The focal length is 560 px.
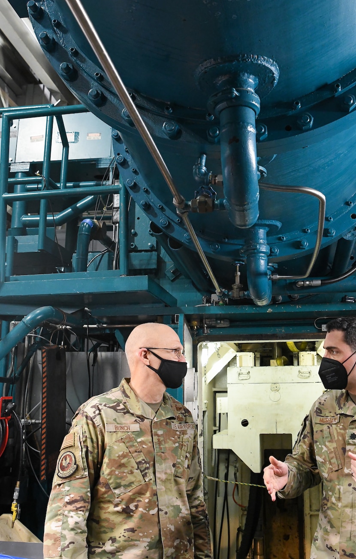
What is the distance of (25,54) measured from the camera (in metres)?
8.92

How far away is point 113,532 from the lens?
241 centimetres

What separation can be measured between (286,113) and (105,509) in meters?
1.78

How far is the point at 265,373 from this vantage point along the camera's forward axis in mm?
6979

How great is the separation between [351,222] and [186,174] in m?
1.14

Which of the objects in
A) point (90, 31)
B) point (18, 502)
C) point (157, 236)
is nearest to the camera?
point (90, 31)

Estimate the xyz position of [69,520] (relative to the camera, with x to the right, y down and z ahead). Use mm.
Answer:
(-423, 946, 2284)

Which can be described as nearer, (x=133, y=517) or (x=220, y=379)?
(x=133, y=517)

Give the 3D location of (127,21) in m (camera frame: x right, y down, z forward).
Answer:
(-0.11, -0.57, 1.22)

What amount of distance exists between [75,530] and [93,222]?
3.21 meters

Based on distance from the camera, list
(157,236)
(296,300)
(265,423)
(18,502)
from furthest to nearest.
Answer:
(265,423), (18,502), (296,300), (157,236)

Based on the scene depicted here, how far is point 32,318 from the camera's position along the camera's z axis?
155 inches

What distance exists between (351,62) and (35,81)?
989cm

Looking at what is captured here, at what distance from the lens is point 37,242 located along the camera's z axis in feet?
15.6

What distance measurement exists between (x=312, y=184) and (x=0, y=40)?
871 centimetres

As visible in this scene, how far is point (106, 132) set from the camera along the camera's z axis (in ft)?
18.5

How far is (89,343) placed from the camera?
6133mm

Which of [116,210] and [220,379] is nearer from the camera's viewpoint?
[116,210]

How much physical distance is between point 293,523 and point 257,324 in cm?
368

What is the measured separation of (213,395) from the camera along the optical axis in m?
7.80

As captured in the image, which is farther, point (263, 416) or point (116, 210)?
point (263, 416)

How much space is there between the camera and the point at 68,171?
5.93m

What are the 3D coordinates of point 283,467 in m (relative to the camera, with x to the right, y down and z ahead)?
(0.50, 0.89, 2.69)
